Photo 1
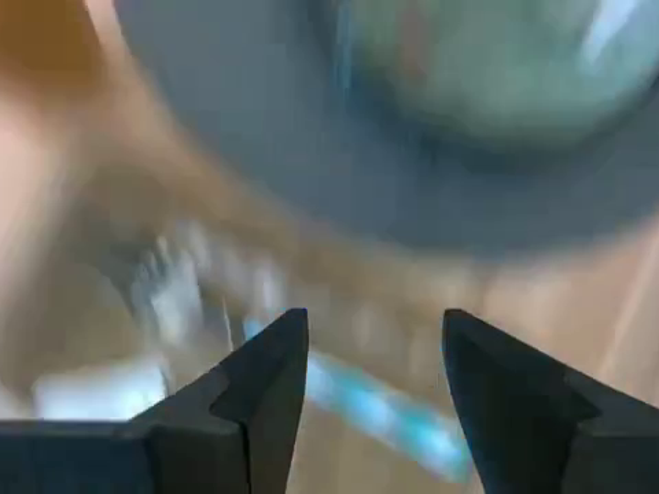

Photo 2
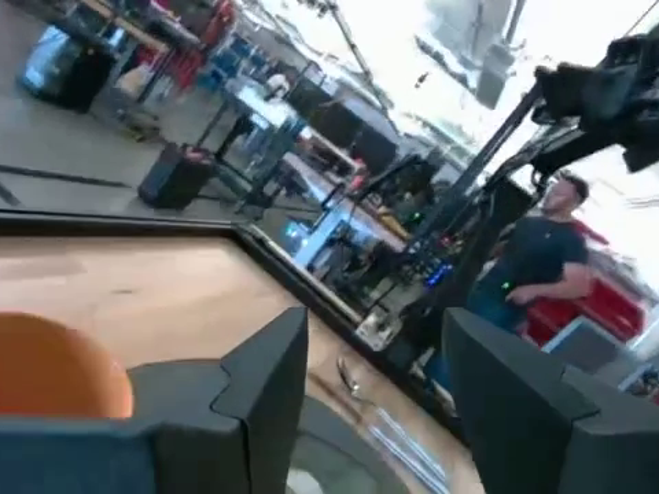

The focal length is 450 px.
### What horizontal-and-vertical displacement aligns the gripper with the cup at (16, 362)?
left: 152mm / down: 59mm

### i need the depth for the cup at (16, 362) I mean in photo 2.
197mm

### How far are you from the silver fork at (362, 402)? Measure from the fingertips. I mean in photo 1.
123mm

